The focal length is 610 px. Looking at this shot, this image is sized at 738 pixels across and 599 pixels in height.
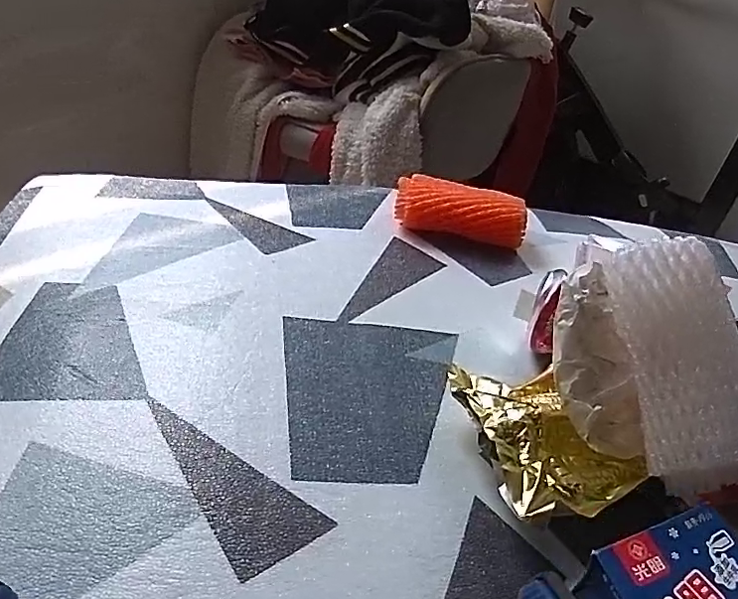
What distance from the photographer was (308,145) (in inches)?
40.33

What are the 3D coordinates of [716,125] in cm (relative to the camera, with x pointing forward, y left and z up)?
(125.6, -83.9, 44.2)

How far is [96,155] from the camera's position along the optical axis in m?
1.135

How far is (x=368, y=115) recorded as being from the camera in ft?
3.009

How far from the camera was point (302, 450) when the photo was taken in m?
0.303

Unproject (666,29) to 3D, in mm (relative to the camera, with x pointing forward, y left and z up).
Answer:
(1288, -756, 690)

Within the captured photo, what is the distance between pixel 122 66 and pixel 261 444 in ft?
3.408

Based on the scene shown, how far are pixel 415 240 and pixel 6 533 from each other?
41.0cm

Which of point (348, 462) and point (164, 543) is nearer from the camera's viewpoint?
point (164, 543)

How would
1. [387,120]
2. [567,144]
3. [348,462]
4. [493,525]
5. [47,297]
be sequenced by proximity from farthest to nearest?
[567,144], [387,120], [47,297], [348,462], [493,525]

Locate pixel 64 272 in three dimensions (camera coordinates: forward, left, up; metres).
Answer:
(0.422, 0.228, 0.026)

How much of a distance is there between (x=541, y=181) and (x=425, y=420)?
1.120 m

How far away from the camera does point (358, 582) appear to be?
239 millimetres

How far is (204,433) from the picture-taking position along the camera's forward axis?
302 mm

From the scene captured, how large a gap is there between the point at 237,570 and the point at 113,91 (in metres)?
1.107

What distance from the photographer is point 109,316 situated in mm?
381

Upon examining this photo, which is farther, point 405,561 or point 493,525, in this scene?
point 493,525

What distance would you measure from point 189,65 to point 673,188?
3.797 ft

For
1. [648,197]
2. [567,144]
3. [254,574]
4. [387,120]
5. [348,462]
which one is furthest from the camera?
[567,144]

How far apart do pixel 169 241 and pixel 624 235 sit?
1.584ft

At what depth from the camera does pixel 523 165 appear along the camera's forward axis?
115.8 centimetres

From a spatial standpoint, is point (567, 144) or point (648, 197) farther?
point (567, 144)

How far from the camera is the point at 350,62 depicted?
1015mm
